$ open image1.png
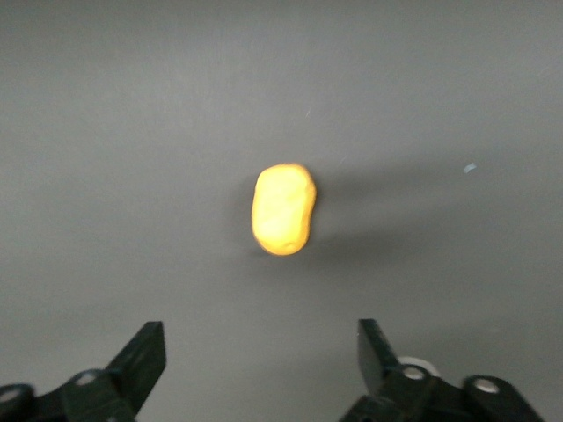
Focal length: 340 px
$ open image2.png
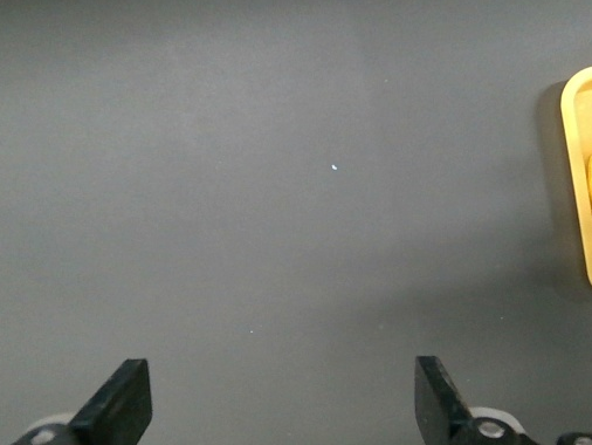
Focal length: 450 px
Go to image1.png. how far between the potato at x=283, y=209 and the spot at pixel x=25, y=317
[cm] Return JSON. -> {"result_cm": 33.9}
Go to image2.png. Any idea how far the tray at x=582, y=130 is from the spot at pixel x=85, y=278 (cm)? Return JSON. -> {"result_cm": 61.2}
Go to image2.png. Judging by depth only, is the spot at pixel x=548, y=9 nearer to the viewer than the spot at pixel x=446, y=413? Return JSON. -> {"result": false}
